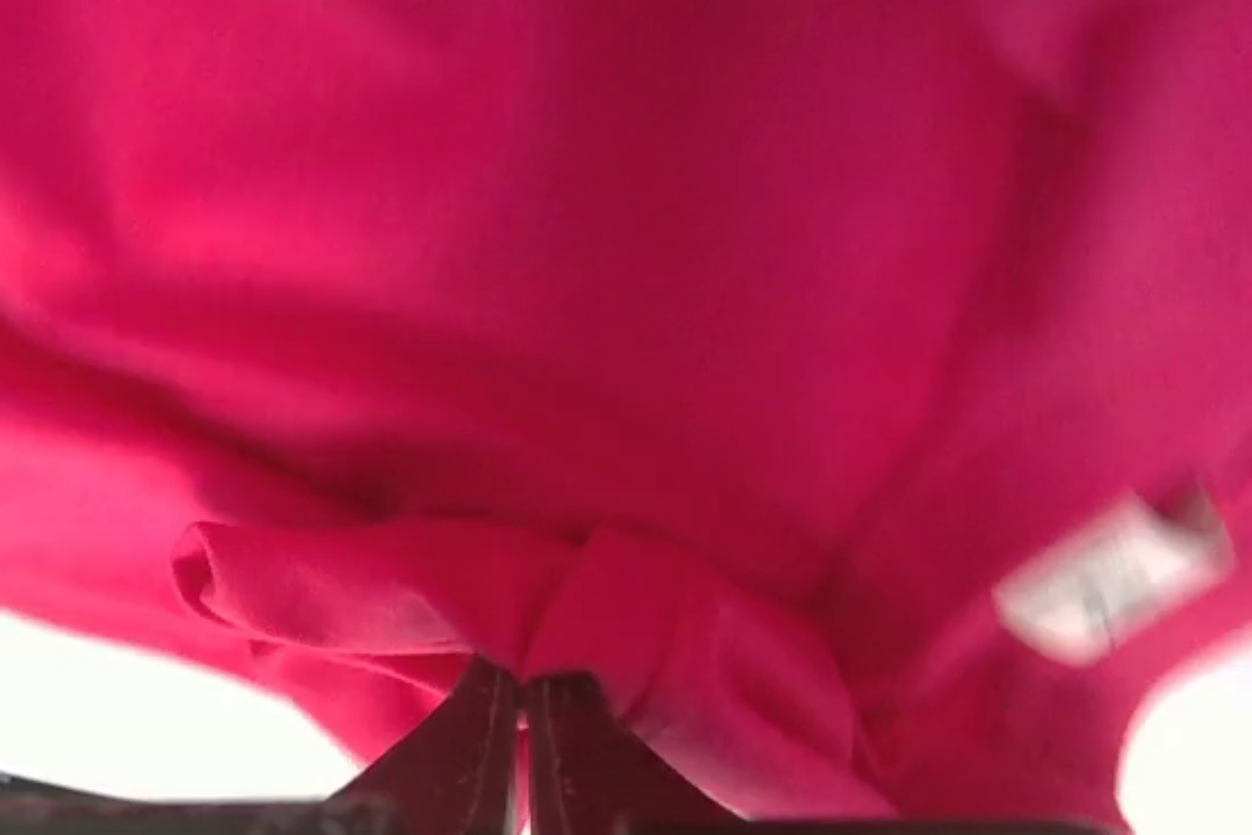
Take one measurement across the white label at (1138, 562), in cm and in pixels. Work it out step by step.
Actual span ≈ 3.1 cm
Endpoints: (1021, 637), (1212, 515)
Apparent span = √((1212 − 1021)² + (637 − 515)²) = 227 px
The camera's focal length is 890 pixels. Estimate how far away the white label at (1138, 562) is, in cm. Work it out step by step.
Distance from the camera = focal length × actual span / apparent span = 890 × 3.1 / 227 = 12.2 cm
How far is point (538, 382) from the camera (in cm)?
12.6
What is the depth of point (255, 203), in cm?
11.6
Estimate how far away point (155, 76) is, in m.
0.106
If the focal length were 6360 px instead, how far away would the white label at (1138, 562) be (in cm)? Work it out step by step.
Distance from the camera = focal length × actual span / apparent span = 6360 × 3.1 / 227 = 86.9 cm
